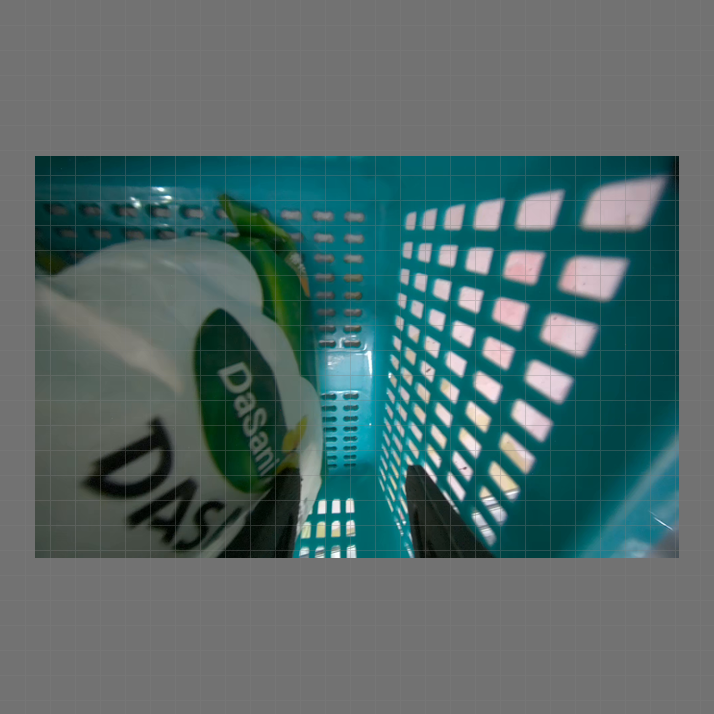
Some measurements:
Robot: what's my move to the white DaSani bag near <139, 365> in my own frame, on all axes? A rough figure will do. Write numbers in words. left by five centimetres, then up by six centimetres, then back by two centimetres
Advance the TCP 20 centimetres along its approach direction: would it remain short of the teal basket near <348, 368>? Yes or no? no
